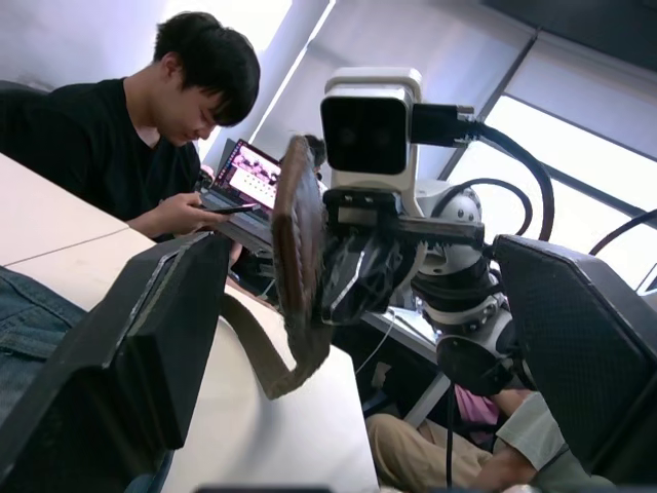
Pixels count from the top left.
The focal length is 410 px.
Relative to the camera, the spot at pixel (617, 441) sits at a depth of 2.5 inches.
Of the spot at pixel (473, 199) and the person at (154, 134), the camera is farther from the person at (154, 134).
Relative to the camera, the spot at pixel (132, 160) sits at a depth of 34.8 inches.
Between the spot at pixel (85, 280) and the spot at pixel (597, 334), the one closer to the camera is the spot at pixel (597, 334).
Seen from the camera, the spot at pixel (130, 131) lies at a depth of 34.0 inches.
